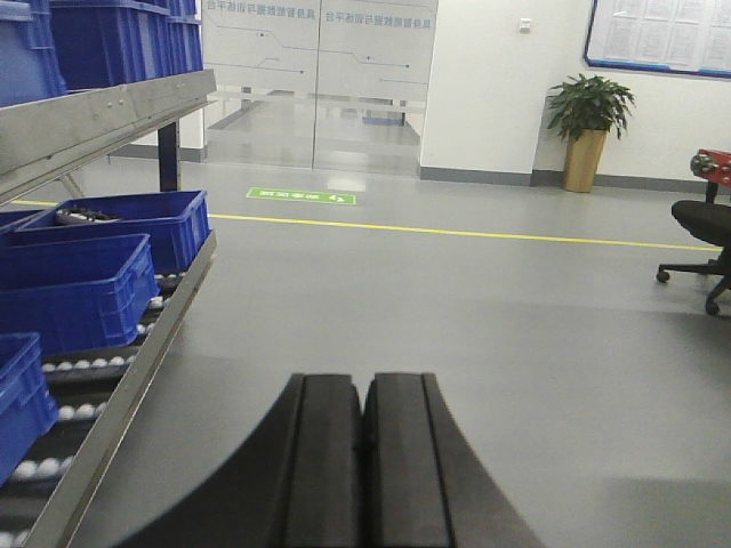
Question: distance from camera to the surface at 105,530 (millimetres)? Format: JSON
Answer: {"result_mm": 1197}

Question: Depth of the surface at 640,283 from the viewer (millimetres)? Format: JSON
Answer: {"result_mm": 2813}

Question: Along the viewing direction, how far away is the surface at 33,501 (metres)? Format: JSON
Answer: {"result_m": 0.84}

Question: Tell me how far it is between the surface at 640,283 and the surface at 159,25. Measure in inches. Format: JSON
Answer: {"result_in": 99}

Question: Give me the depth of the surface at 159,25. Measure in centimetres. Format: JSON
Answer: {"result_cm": 127}

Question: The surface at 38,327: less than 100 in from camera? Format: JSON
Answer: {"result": true}

